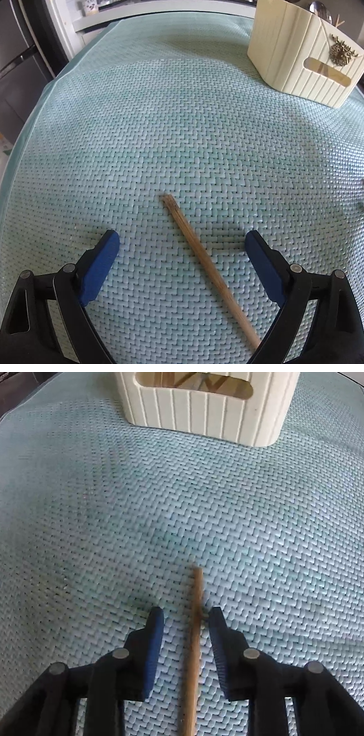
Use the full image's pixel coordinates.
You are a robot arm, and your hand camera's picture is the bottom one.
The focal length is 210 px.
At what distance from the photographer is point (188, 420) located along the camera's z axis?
150 mm

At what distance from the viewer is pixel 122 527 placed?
0.144m

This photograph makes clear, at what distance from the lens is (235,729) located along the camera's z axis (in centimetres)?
9.5

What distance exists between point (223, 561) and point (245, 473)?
7.6 cm

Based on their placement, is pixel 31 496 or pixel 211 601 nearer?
pixel 211 601

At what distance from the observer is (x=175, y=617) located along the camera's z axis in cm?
12.3

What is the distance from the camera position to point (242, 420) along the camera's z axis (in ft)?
0.440

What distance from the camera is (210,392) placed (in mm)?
124

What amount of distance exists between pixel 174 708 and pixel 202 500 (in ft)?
0.454

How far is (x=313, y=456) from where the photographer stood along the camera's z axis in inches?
6.40

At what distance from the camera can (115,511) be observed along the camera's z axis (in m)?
0.149

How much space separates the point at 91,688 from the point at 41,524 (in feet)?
0.487

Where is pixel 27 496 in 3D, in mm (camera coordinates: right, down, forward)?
(-152, -57, 166)

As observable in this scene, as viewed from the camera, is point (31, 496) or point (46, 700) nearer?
point (46, 700)

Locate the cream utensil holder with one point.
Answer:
[206,385]

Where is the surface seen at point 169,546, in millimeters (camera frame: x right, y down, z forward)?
(-8, -5, 137)

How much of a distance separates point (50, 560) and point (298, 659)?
7.27 inches

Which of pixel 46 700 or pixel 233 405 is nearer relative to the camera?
pixel 46 700
